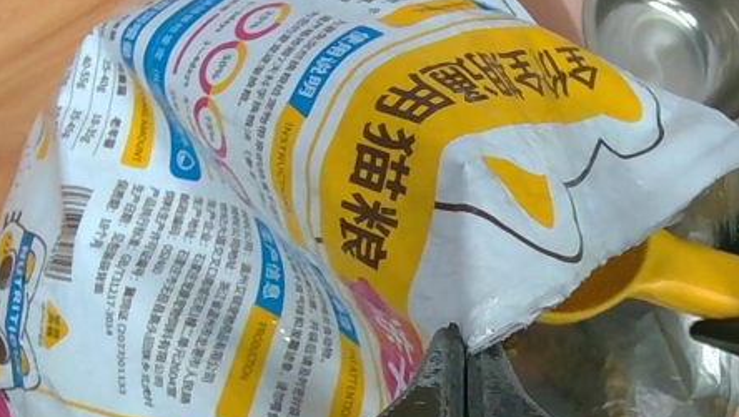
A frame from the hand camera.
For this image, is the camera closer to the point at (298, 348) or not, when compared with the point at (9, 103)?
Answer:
yes
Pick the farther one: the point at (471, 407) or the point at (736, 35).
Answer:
the point at (736, 35)
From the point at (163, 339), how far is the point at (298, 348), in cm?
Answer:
4.5 cm
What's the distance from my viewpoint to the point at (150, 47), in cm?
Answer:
24.0 cm
